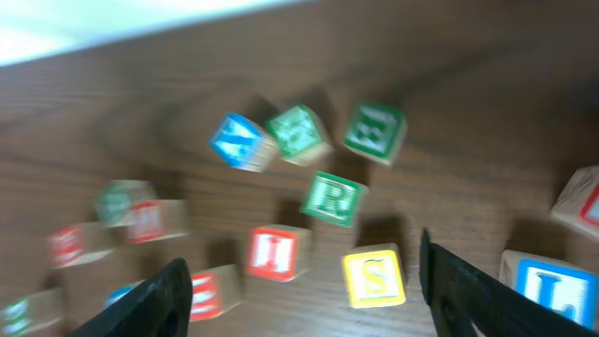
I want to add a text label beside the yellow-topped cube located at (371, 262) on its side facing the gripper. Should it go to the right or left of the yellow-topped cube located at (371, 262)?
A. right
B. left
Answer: B
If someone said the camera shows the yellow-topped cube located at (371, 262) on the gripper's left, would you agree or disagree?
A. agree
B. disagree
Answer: B
